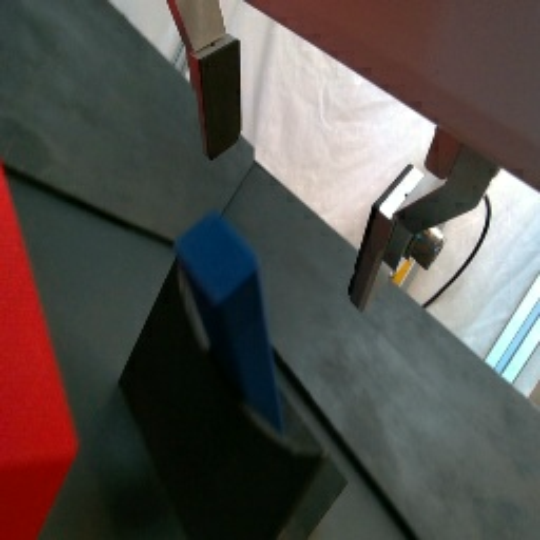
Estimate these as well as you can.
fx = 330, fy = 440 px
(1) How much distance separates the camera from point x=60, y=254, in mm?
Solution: Approximately 270 millimeters.
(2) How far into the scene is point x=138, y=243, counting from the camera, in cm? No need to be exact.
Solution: Approximately 40 centimeters.
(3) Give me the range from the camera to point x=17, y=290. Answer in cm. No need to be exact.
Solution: Its depth is about 13 centimeters.
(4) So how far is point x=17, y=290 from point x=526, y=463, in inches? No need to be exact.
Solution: Looks like 18 inches.
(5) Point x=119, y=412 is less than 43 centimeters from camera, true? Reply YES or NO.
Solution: YES
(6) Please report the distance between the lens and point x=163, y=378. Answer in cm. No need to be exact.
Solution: Its depth is about 19 centimeters.
